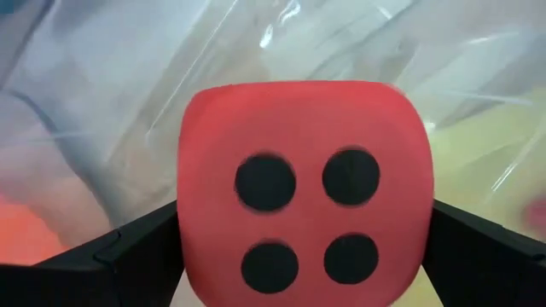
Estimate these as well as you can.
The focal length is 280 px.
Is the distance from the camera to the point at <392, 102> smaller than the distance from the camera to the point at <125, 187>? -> yes
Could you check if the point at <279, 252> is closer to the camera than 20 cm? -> yes
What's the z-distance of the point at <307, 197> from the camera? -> The camera is 7.7 cm from the point at <307, 197>.
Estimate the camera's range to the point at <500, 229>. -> I'd estimate 7.3 cm.
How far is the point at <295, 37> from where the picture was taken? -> Roughly 17.2 cm.
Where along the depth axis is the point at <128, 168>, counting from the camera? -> I'd say 17.9 cm.
